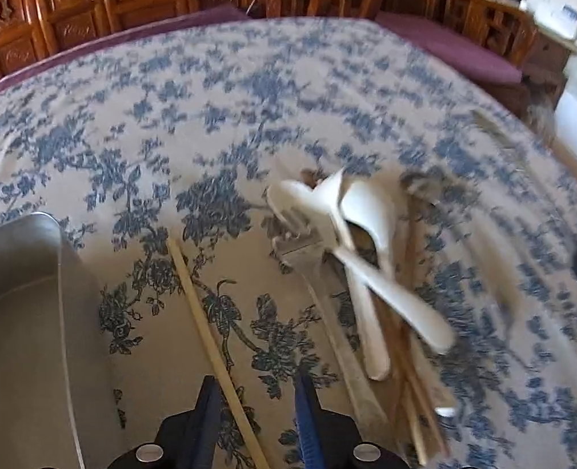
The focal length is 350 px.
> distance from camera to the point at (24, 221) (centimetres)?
15 cm
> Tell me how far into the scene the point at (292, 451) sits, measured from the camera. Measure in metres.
0.14 m
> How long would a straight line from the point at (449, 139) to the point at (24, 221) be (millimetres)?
363 mm
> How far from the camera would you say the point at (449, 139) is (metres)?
0.33 m
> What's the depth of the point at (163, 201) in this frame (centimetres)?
24 cm
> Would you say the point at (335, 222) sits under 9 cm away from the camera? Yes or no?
no
